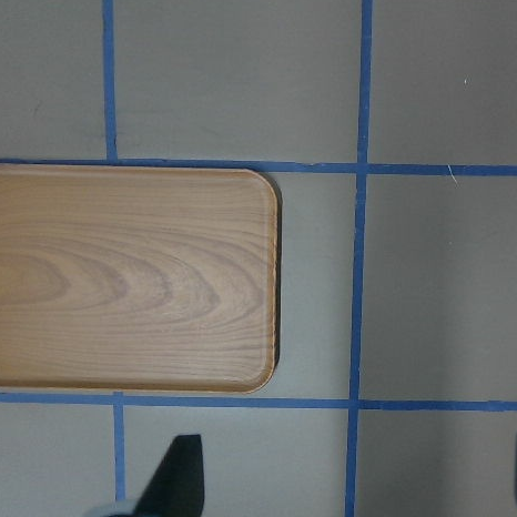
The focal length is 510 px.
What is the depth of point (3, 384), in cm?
52.6
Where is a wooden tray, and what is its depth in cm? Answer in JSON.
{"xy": [111, 276], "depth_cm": 51.4}
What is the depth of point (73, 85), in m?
0.49
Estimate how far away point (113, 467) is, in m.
0.54
